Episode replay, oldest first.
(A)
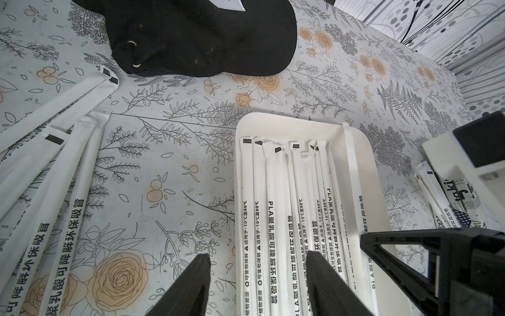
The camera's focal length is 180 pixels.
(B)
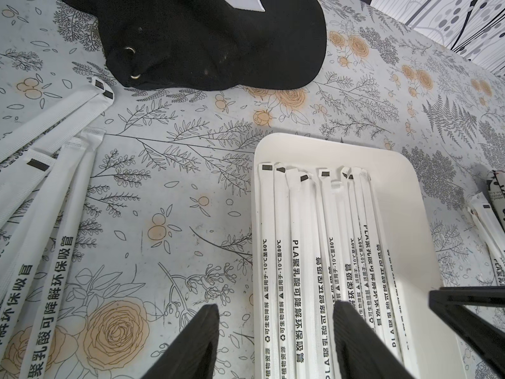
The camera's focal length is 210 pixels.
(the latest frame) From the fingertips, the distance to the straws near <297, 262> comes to 0.10 metres.
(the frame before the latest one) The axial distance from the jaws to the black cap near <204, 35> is 0.15 metres.
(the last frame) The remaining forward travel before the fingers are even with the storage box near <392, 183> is 0.16 metres.
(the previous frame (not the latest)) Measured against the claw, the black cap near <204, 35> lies left.
